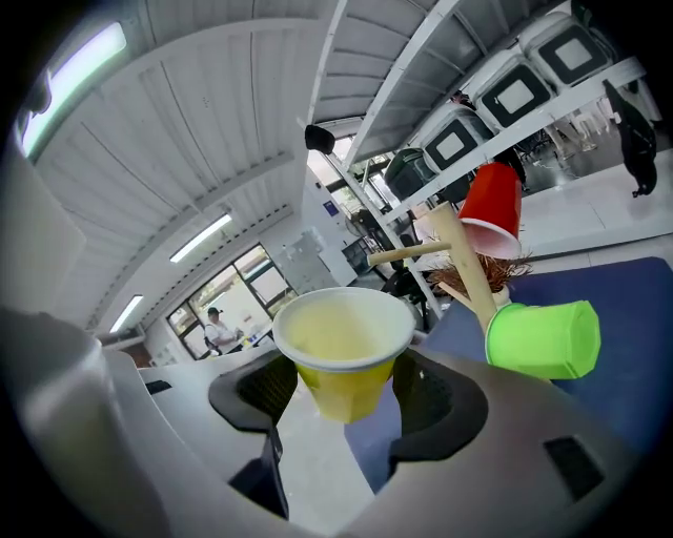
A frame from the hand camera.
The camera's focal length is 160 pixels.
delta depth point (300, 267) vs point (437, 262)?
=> 2.69 metres.
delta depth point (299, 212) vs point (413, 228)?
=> 2.49 metres.
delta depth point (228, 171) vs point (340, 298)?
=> 1.63 metres.
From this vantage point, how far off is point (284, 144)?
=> 1.99 metres.
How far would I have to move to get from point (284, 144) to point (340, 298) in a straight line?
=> 2.84 metres.
